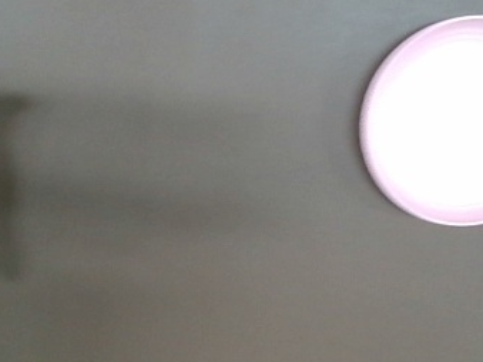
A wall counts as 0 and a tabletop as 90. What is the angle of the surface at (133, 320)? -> 90°.
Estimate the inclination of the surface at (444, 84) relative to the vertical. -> 87°.
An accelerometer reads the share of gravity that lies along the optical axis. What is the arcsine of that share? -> 76°.
